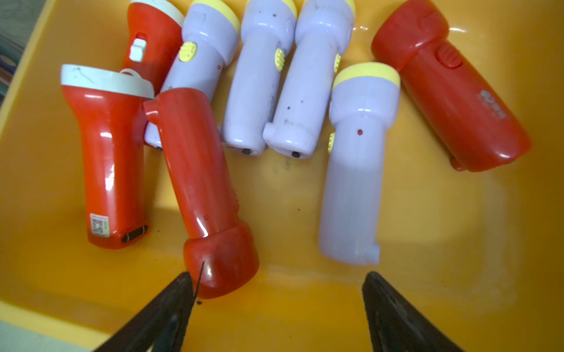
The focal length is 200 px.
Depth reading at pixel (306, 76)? Roughly 14 cm.
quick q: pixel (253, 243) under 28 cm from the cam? yes
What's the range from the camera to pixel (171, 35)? Close to 17 cm.
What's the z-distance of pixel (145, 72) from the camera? The camera is 16 cm from pixel (145, 72).
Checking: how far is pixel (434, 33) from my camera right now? Estimated at 14 cm.
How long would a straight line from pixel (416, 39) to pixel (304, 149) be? Just about 11 cm.
